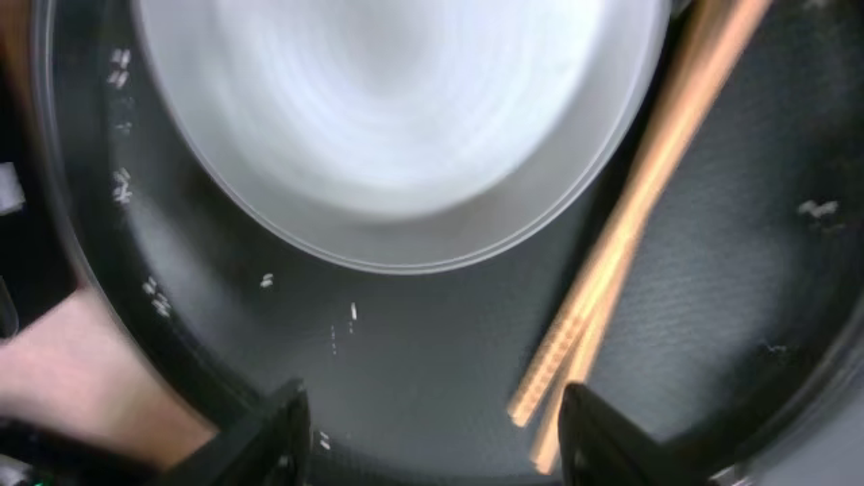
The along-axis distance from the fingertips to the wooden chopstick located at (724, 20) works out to 83 millimeters.
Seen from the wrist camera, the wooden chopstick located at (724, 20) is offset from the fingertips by 94 millimeters to the right.
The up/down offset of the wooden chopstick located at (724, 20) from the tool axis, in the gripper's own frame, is 78 millimeters up.
